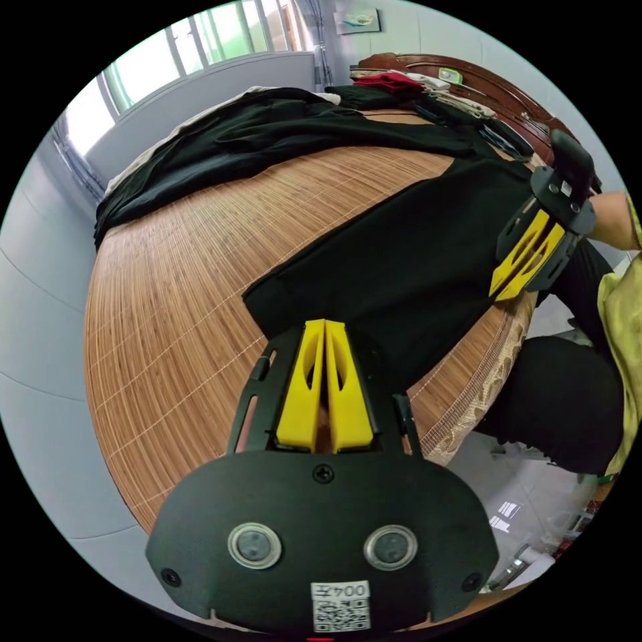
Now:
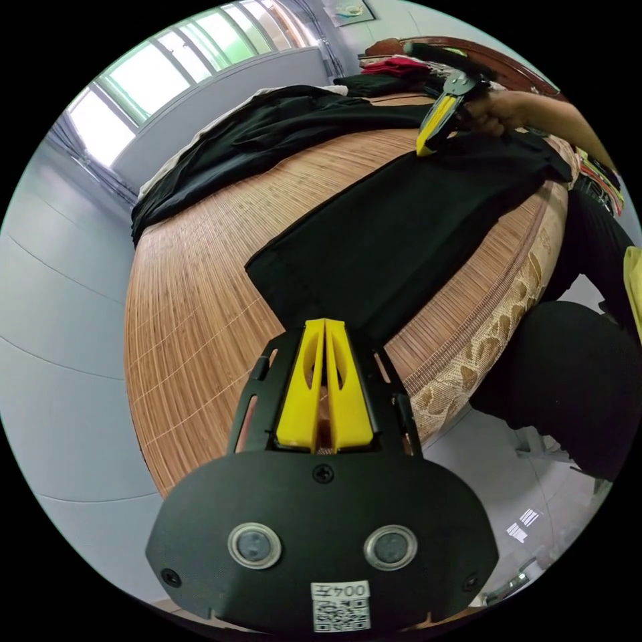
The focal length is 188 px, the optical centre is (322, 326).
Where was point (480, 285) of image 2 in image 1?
[488, 331]
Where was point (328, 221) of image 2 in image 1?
[342, 251]
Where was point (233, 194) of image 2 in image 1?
[212, 200]
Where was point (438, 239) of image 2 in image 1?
[455, 284]
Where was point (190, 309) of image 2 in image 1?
[163, 344]
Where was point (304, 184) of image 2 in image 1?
[301, 198]
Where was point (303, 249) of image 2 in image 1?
[315, 284]
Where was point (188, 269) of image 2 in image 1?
[158, 289]
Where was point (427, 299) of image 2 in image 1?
[448, 348]
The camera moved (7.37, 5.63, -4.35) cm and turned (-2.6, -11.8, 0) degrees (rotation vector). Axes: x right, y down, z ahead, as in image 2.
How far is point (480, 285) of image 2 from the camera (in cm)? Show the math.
Same point in image 1: (488, 331)
Lens distortion: too large to triangulate
Estimated depth ≈ 21.0 cm
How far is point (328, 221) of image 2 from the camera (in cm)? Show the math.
Same point in image 1: (342, 251)
Lens distortion: too large to triangulate
Estimated depth ≈ 29.5 cm
